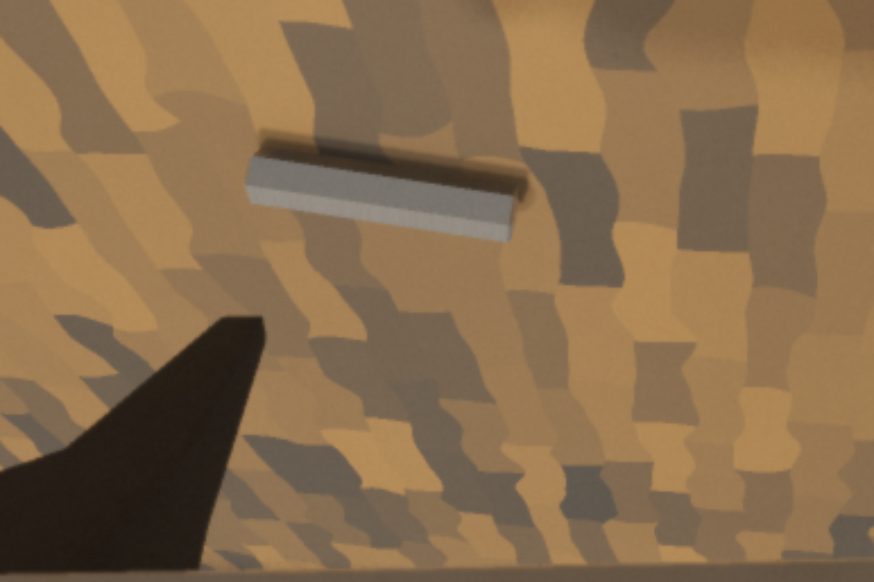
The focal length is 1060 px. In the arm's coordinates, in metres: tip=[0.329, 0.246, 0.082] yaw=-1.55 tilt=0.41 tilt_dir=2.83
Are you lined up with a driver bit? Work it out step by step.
Driver bit: at (381, 193)
Spot straight below the gripper: (684, 23)
Gap right in the picture ≈ -0.046 m
Gap up in the picture ≈ -0.037 m
Picture right, in the arm's axes = (cos(yaw), sin(yaw)) = (cos(-1.55), sin(-1.55)) = (0.021, -1.000)
Picture up, in the arm's axes = (-sin(yaw), cos(yaw)) = (1.000, 0.021)
Move = gap right × picture right + gap up × picture up = -0.046 × (0.021, -1.000) + (-0.037) × (1.000, 0.021) = (-0.038, 0.045) m
Target = tip + move = (0.329, 0.246) + (-0.038, 0.045) = (0.291, 0.291) m
Distance to move = √((-0.038)² + 0.045²) = 0.059 m
Lined up (within 0.02 m)? 0.059 ≥ 0.02, so no
